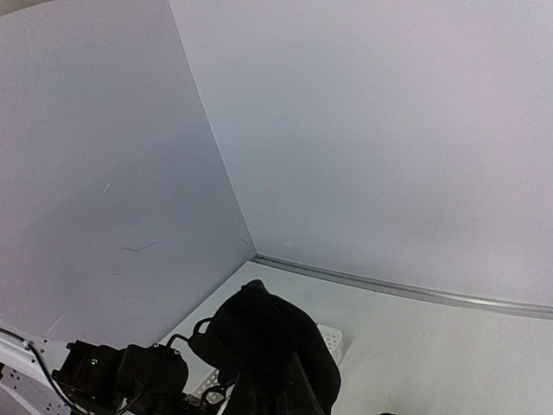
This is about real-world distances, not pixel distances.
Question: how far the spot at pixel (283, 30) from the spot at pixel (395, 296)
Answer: Estimated: 692 millimeters.

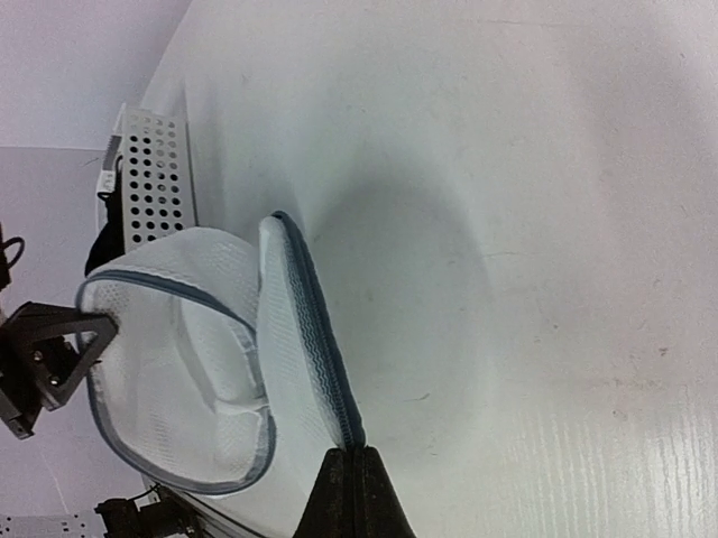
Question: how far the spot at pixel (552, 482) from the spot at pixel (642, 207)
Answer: Estimated: 122 millimeters.

